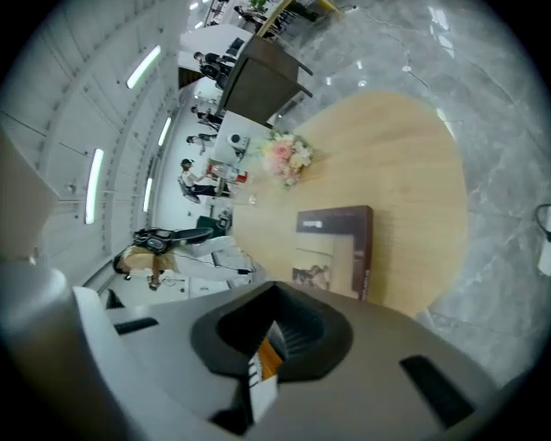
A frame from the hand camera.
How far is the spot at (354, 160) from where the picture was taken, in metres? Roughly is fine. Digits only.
0.24
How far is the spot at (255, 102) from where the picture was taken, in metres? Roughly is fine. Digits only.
1.08
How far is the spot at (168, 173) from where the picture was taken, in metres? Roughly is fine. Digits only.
3.97
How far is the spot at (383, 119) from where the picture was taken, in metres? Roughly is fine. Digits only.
0.18
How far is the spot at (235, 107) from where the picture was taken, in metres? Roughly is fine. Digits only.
1.16
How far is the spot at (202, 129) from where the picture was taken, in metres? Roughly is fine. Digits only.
4.13
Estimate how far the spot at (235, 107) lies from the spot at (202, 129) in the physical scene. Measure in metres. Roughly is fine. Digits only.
4.43
